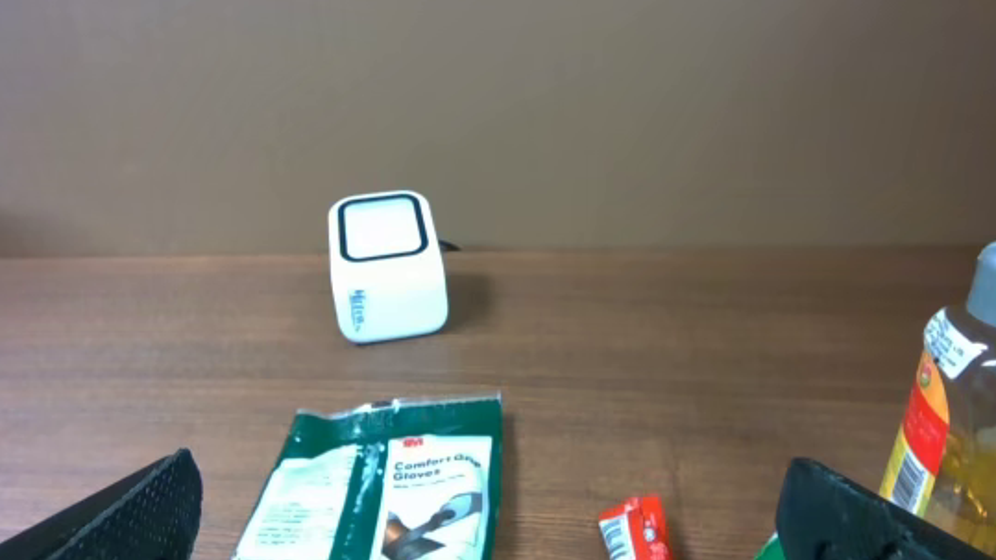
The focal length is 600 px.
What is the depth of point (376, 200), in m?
0.532
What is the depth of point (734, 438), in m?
0.362
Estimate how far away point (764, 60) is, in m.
0.533
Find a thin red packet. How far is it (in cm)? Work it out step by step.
Location: (632, 525)
Endpoints: (610, 559), (668, 546)
Size in the image = √((668 − 610)² + (559 − 546)²) = 59 px
True size ≈ 2.7 cm
Distance = focal length × true size ÷ size in the image = 600 × 2.7 ÷ 59 = 27.5 cm
